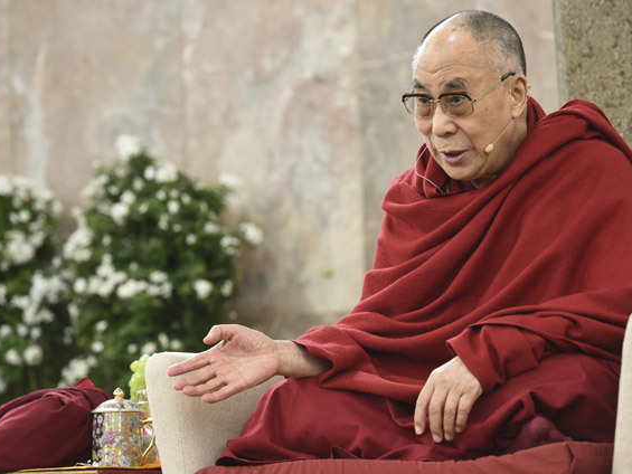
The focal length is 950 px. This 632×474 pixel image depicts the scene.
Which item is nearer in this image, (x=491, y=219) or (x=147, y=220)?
(x=491, y=219)

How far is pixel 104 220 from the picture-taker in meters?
5.26

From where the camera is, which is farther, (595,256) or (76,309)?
(76,309)

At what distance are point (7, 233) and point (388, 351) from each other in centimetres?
376

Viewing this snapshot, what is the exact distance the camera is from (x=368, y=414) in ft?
6.63

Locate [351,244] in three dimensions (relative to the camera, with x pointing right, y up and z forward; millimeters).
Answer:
(197, -40, 5199)

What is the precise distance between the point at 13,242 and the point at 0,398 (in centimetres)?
92

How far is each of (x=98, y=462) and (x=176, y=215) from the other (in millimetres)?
2952

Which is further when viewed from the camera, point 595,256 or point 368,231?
point 368,231

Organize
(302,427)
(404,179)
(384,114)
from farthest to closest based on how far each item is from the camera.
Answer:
(384,114) > (404,179) > (302,427)

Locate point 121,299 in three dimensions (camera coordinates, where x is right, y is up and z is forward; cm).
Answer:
(-106, -34, 515)

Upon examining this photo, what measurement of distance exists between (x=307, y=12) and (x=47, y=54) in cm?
176

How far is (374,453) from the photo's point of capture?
1.95 metres

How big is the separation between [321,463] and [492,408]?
1.17 ft

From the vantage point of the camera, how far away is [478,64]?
2.35 meters

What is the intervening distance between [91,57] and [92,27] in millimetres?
190

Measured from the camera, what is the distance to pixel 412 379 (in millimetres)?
2158

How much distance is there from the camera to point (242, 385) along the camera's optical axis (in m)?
2.06

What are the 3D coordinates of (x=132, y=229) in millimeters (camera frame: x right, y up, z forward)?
(-1028, 41, 5307)

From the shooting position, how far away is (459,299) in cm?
226

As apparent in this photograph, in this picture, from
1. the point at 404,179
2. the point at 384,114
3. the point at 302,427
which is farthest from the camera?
the point at 384,114

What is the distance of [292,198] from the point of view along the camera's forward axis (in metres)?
5.39

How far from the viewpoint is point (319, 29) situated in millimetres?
5344
